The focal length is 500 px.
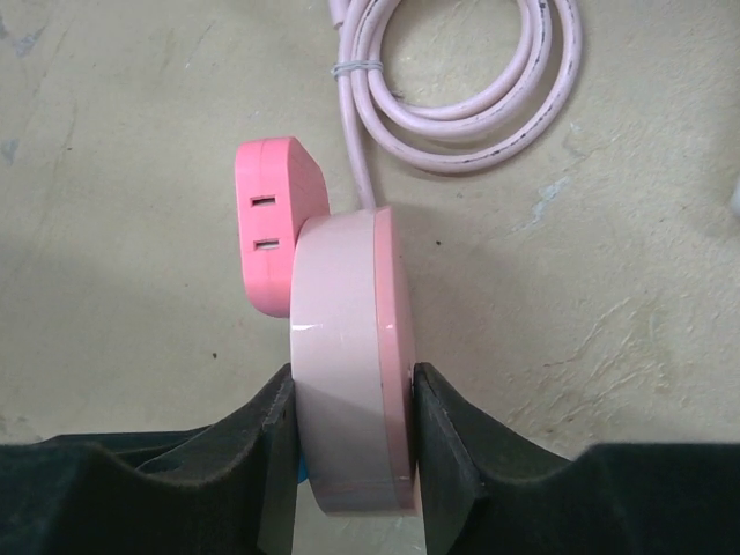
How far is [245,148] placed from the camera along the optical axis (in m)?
0.148

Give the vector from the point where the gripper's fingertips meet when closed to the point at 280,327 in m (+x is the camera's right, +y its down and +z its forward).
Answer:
(-0.041, -0.004, 0.097)

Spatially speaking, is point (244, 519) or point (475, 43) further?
point (475, 43)

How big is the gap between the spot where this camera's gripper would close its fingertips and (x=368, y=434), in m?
0.026

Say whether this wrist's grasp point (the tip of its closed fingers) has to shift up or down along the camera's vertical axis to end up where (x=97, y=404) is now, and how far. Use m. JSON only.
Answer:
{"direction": "down", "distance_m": 0.044}

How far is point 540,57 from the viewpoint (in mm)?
209

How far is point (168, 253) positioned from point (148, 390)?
0.075 m

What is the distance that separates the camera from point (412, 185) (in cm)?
22.6

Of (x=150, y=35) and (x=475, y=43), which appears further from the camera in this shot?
(x=150, y=35)

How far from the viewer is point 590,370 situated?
19.5 centimetres

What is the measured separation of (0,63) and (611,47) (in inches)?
14.66

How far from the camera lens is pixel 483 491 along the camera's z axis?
61 millimetres

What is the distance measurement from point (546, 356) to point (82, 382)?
10.06 inches

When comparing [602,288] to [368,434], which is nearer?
[368,434]

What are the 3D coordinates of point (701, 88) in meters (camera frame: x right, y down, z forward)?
(0.124, -0.071, 0.188)

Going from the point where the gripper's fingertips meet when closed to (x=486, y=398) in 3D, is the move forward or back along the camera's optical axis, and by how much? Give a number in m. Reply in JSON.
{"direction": "forward", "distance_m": 0.060}

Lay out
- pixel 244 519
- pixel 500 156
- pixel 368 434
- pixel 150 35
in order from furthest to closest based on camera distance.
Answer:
pixel 150 35 → pixel 500 156 → pixel 368 434 → pixel 244 519

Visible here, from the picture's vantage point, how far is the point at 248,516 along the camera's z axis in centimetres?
7.3

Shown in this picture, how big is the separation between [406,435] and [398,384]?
0.014 m

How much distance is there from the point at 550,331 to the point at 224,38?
0.222 meters

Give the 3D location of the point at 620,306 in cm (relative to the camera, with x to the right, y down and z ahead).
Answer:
(9.6, 1.1, 19.3)

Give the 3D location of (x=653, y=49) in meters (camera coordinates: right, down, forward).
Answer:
(0.110, -0.088, 0.195)

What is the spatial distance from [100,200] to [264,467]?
10.35 inches

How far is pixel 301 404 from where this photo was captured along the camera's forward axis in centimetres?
12.6

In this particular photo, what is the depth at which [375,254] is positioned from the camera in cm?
13.2

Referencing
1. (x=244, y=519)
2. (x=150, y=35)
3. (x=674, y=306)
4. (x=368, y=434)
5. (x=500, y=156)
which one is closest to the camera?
(x=244, y=519)

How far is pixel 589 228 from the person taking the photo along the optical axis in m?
0.199
